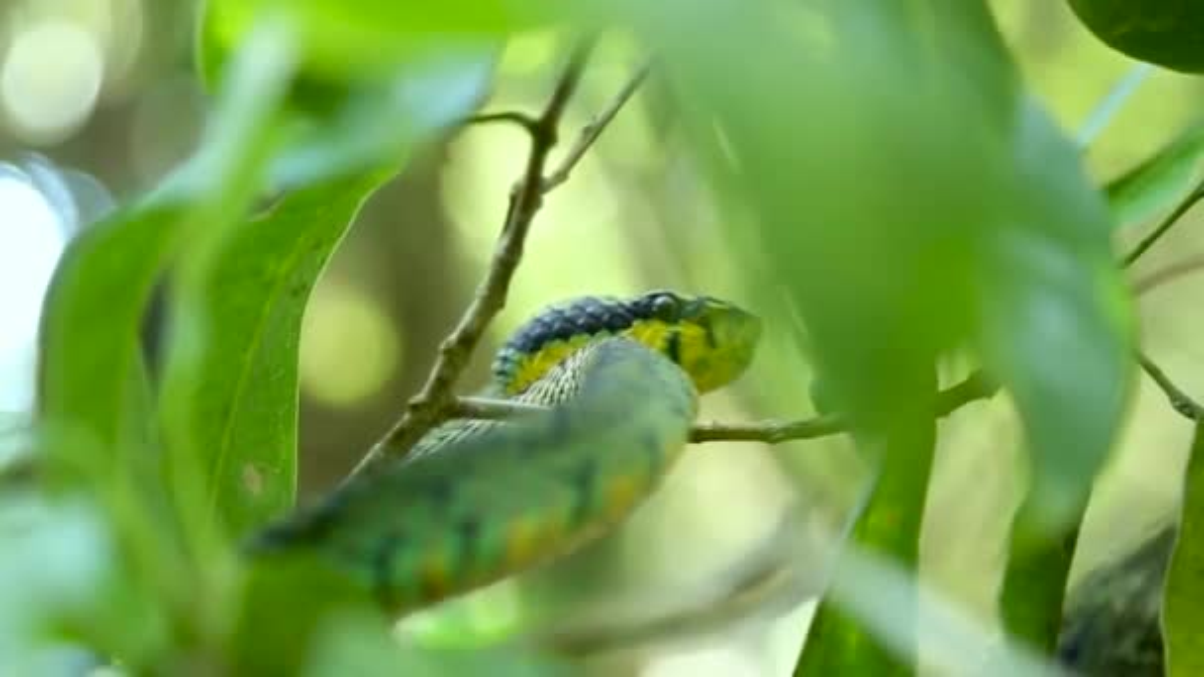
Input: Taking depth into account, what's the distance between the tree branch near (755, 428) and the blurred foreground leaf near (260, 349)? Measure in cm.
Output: 11.0
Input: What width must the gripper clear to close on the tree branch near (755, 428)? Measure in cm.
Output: 0.3
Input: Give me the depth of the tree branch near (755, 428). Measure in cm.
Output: 57.0
